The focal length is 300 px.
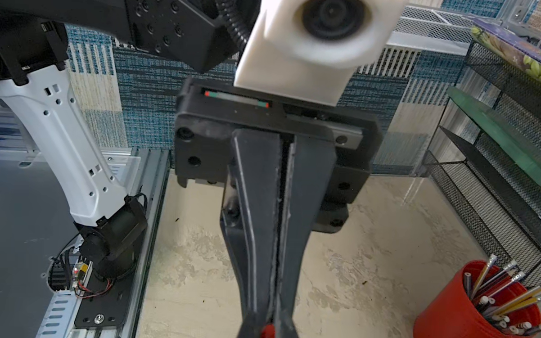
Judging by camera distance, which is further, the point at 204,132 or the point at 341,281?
the point at 341,281

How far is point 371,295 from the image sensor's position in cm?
57.6

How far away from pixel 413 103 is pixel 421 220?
0.278 m

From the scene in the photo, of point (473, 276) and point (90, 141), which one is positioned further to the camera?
point (473, 276)

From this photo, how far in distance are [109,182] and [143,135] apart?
0.345m

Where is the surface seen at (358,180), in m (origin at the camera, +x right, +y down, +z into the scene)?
(0.048, 0.006, 0.169)

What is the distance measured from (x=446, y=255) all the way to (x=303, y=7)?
73.2 cm

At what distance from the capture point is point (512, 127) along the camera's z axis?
0.614m

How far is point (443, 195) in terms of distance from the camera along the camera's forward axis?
2.712 feet

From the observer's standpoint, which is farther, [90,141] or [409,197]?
[409,197]

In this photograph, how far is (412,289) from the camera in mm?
599

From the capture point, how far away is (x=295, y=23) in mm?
92

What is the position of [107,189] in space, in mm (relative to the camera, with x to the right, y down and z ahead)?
(-232, 26, 432)

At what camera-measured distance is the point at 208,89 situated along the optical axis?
0.149 m

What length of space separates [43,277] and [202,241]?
0.865 feet

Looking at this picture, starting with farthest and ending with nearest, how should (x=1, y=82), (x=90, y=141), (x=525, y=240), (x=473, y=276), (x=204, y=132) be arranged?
(x=525, y=240)
(x=473, y=276)
(x=90, y=141)
(x=1, y=82)
(x=204, y=132)

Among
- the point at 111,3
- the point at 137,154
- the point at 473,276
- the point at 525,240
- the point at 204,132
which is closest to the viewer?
the point at 204,132

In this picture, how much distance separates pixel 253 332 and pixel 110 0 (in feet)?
0.802

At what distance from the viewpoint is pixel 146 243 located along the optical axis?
584 mm

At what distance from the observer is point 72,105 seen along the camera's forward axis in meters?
0.366

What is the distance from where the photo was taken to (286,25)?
92 millimetres

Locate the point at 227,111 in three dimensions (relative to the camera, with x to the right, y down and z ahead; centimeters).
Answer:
(-2.0, -2.5, 14.2)

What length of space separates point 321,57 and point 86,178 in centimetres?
39.8
